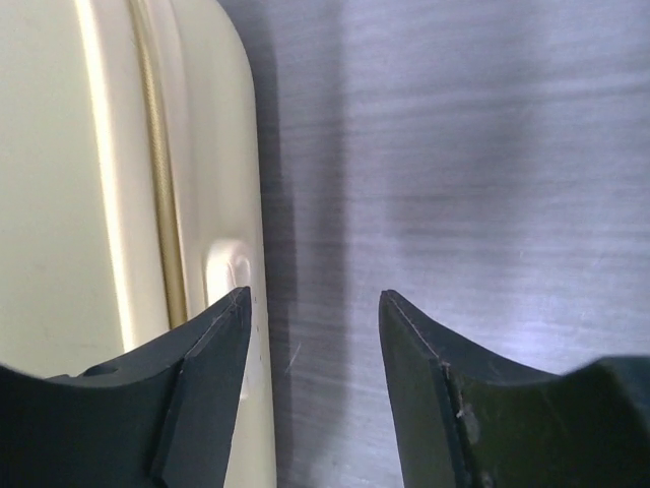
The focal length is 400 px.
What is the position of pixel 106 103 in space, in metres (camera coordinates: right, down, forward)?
(-0.075, -0.051, 0.139)

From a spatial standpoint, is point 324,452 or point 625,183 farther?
point 324,452

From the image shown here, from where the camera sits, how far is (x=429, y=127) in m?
0.214

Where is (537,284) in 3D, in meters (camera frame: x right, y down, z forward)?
(0.112, 0.018, 0.203)

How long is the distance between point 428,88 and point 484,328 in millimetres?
134

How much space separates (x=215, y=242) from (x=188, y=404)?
0.105 m

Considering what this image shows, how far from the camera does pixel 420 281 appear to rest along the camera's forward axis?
231 mm

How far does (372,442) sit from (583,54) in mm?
250

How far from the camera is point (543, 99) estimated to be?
0.188 m

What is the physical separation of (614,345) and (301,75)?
0.732 ft

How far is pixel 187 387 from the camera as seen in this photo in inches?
3.13

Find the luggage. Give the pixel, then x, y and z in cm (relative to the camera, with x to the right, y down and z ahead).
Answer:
(102,172), at (-7.8, -2.7, 14.2)

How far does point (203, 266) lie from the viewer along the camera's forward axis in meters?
0.172

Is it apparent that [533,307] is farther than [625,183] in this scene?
Yes

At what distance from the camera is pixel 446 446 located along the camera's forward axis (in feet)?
0.235

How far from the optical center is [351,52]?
0.739 feet

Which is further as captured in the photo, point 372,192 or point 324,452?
point 324,452

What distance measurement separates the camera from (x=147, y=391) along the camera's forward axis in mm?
62
